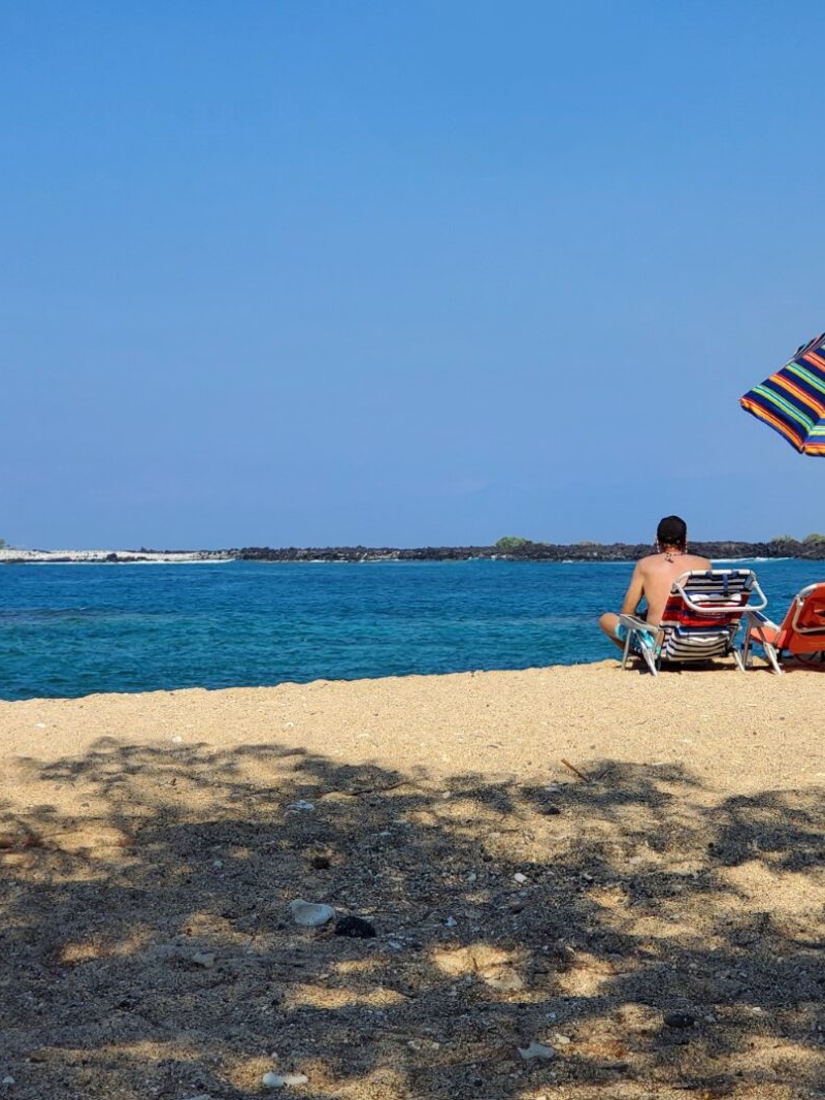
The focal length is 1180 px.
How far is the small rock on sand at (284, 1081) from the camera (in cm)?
296.9
